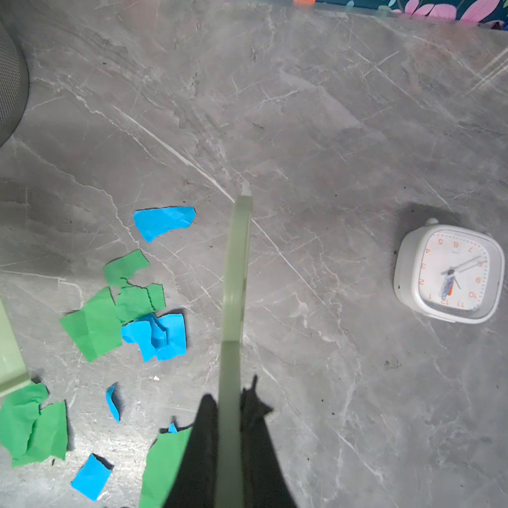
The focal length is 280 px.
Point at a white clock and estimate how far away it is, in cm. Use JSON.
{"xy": [449, 267], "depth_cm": 30.3}
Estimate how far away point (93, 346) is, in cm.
30.8
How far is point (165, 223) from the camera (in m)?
0.335
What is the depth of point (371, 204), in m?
0.349
